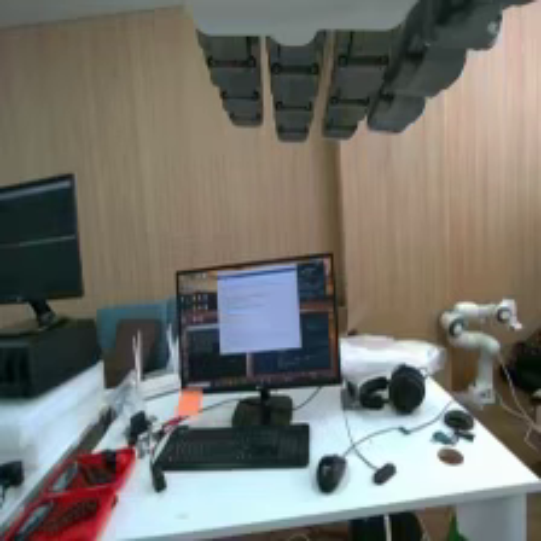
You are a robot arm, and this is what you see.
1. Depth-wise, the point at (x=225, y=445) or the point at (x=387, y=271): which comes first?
the point at (x=225, y=445)
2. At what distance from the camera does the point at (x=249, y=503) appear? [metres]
about 0.78 m
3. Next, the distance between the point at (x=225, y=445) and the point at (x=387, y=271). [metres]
about 1.96 m
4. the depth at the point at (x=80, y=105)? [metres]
about 2.69 m
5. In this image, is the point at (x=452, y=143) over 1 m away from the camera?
yes
